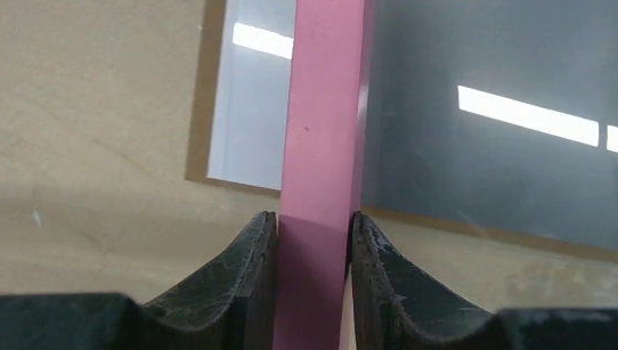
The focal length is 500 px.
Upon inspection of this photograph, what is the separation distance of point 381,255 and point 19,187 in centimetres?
20.4

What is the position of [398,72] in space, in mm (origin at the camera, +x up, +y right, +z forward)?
(40, 35, 191)

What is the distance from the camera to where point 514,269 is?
0.651 ft

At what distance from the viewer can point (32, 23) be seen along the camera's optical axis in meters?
0.224

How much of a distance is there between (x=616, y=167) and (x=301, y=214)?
127mm

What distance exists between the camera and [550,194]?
0.617 ft

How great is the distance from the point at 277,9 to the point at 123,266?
0.137m

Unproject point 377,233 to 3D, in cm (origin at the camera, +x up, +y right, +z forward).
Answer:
(-1.5, 1.7, 12.6)

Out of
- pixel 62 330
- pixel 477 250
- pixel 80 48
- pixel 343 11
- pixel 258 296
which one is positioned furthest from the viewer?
pixel 80 48

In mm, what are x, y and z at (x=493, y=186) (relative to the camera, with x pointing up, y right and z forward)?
(-4, 72, 192)

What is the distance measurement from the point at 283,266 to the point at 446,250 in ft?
0.303

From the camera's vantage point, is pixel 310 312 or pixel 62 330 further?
pixel 310 312

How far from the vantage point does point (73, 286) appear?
0.243 m

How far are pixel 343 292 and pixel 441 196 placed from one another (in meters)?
0.079

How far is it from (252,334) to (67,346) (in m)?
0.056

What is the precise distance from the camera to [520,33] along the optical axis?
17.9 cm

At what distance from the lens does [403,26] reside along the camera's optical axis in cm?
18.7

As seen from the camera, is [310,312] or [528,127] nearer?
[310,312]

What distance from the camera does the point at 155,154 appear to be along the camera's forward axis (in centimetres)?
22.2

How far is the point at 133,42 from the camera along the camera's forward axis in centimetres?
21.5

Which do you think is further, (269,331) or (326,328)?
(326,328)

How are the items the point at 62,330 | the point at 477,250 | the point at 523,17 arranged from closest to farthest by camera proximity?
the point at 62,330 → the point at 523,17 → the point at 477,250

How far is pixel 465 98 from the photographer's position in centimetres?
18.8
